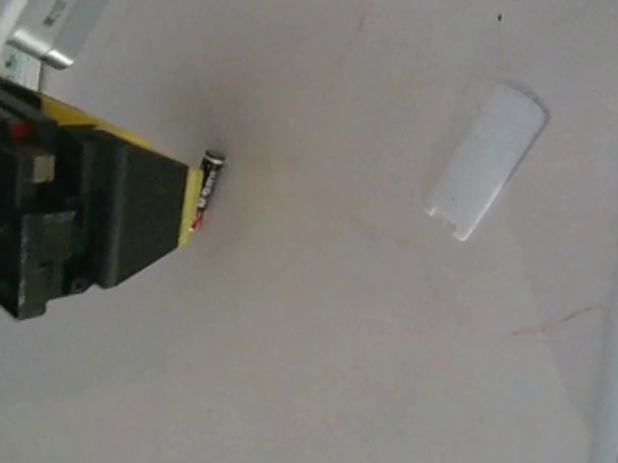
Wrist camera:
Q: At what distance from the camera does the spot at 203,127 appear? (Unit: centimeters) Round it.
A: Approximately 37cm
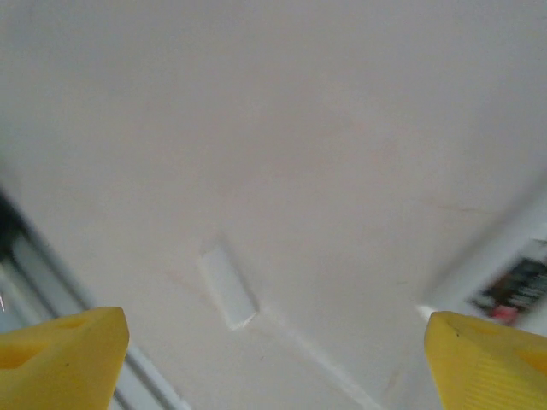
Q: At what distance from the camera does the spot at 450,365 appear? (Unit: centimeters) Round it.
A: Approximately 8cm
